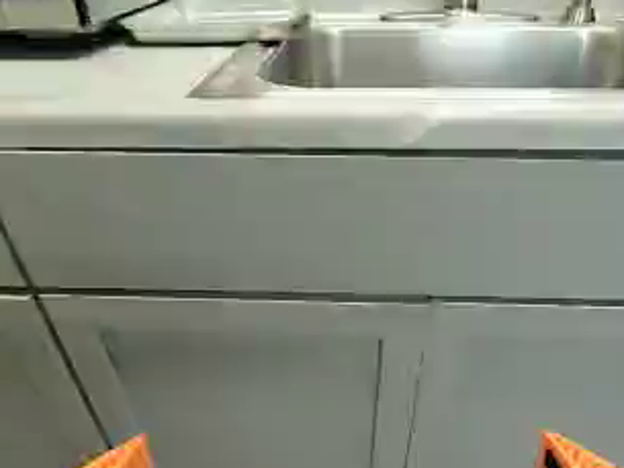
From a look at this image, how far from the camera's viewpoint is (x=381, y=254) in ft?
1.673

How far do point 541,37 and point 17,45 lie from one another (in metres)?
0.760

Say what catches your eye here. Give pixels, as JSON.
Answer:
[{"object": "low white tray", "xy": [215, 19]}]

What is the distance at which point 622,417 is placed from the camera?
0.587 m

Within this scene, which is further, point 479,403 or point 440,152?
point 479,403

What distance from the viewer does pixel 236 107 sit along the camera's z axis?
0.475 m

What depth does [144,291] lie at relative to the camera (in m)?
0.566

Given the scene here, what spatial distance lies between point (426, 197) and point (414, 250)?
57 mm

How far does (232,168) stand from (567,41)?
648mm

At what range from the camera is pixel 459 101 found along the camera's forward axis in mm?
461

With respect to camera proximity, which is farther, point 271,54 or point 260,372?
point 271,54

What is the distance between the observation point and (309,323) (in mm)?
561

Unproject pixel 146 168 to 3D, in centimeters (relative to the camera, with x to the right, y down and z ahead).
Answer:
(-15.5, -5.8, 49.2)

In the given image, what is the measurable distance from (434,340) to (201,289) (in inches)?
10.75

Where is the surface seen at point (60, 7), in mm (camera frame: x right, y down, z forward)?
(-283, -249, 632)

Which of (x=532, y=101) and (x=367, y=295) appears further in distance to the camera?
(x=367, y=295)

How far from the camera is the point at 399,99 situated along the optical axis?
18.62 inches

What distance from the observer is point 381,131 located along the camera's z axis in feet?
1.511
